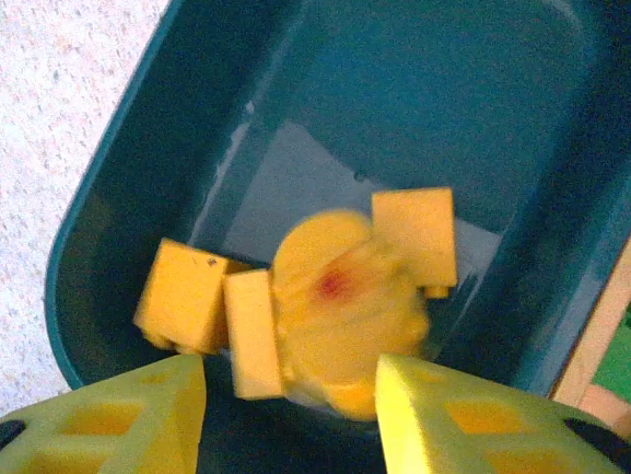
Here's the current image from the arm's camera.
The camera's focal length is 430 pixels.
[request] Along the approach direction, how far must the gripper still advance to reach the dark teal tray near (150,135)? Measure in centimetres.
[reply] 10.4 centimetres or so.
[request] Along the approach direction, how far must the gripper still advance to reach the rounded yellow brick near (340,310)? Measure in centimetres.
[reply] 5.1 centimetres or so.
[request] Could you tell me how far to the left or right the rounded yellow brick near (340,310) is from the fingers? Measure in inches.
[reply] Around 0.7 inches right.
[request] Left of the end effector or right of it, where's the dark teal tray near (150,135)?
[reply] left
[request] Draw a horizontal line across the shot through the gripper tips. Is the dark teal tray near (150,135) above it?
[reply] Yes.
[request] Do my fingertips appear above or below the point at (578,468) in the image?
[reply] The fingertips appear above the point at (578,468) in the image.
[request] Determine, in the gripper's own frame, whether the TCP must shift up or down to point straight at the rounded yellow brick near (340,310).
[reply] It's down.
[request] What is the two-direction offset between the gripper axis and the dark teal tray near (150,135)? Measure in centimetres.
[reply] It's 5.6 centimetres left and 2.4 centimetres up in the gripper's frame.
